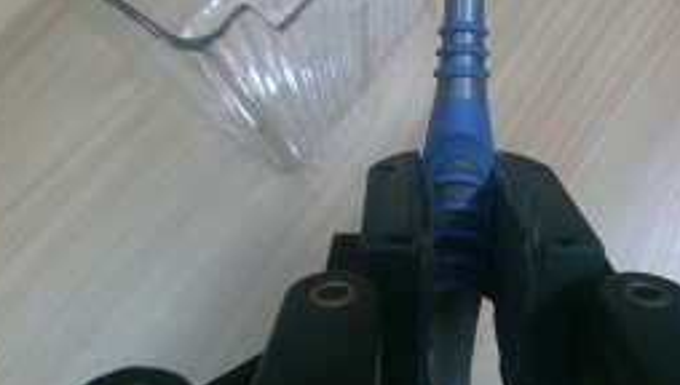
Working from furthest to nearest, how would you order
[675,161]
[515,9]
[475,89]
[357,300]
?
1. [515,9]
2. [675,161]
3. [475,89]
4. [357,300]

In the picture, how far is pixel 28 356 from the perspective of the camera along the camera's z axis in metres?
0.22

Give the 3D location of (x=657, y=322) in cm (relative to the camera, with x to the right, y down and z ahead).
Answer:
(3.6, 1.5, 6.3)

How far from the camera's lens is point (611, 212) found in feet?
0.67

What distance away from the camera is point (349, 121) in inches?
8.92

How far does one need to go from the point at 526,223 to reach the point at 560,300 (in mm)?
12

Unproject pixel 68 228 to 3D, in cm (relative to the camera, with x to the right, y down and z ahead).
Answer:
(-10.0, 1.3, 22.7)

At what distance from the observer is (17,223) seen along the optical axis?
9.08 inches

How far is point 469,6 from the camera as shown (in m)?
0.11

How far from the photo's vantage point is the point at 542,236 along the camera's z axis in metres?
0.08

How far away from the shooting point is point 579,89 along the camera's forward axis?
219mm

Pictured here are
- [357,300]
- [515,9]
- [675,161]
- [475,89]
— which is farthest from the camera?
[515,9]

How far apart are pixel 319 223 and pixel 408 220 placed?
0.14 m

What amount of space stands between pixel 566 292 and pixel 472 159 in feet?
0.11

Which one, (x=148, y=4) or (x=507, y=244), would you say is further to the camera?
(x=148, y=4)

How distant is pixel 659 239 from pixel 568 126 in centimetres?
5.3

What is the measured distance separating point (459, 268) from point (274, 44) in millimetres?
77

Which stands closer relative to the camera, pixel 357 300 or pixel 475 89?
pixel 357 300

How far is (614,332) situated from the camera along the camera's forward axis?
64 millimetres

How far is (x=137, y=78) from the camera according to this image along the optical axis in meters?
0.24

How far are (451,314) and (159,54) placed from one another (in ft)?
0.33

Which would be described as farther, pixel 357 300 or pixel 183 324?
pixel 183 324

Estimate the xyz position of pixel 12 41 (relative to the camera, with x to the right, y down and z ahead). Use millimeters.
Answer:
(-134, -62, 252)
